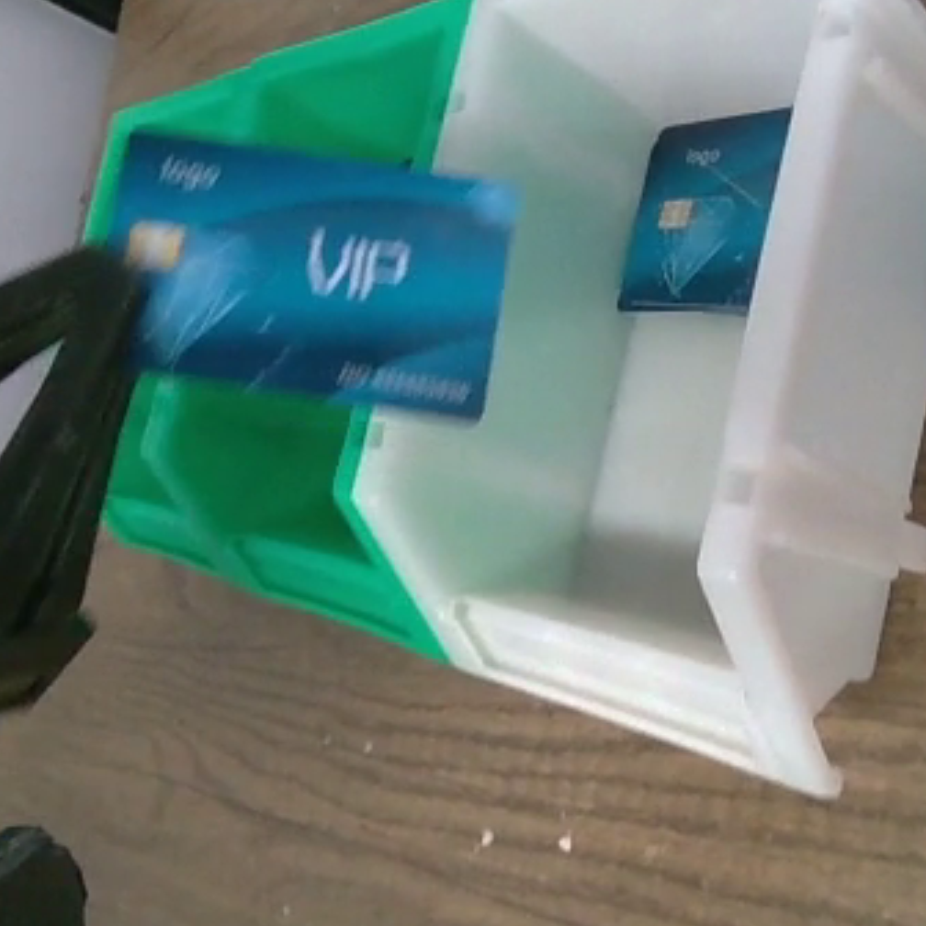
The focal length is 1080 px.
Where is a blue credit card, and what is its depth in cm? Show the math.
Location: (340, 282)
Opposite edges: (110, 244), (499, 304)
Size in the image = sqrt((499 - 110)^2 + (304 - 244)^2) = 394 px
Physical size: about 8.3 cm
Depth = focal length * physical size / size in the image = 1080 * 8.3 / 394 = 22.8 cm
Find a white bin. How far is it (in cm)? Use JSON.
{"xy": [665, 538], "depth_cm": 30.3}
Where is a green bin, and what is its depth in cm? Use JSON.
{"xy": [230, 480], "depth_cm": 37.3}
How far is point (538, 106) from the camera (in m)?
0.295
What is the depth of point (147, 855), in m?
0.472
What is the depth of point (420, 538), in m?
0.281
